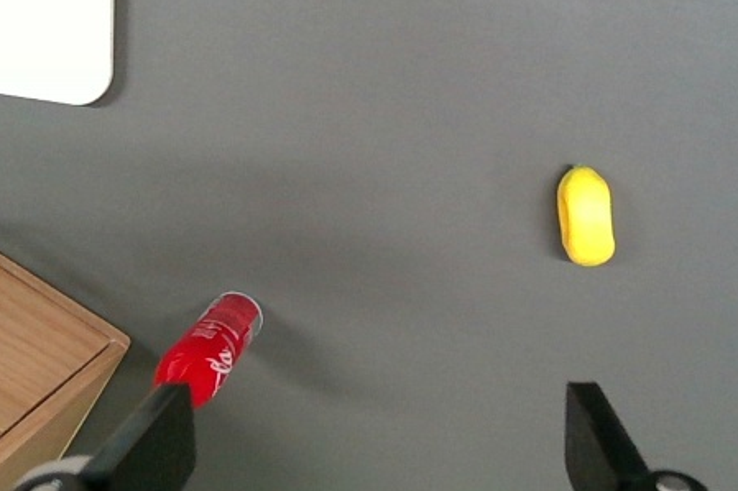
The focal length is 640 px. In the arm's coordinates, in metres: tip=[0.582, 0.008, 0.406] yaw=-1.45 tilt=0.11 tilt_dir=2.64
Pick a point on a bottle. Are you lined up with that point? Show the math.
Bottle: at (212, 345)
Spot straight below the gripper: (432, 137)
Error right in the picture ~ -0.180 m
Error up in the picture ~ -0.156 m
Picture right, in the arm's axes = (cos(yaw), sin(yaw)) = (cos(-1.45), sin(-1.45)) = (0.121, -0.993)
Picture up, in the arm's axes = (-sin(yaw), cos(yaw)) = (0.993, 0.121)
Move = error right * picture right + error up * picture up = -0.180 * (0.121, -0.993) + (-0.156) * (0.993, 0.121) = (-0.177, 0.160) m
Goal = tip + move = (0.582, 0.008) + (-0.177, 0.160) = (0.405, 0.168) m
Length of the move = sqrt((-0.177)**2 + 0.160**2) = 0.239 m
Lined up (within 0.02 m)? 0.239 >= 0.02, so no
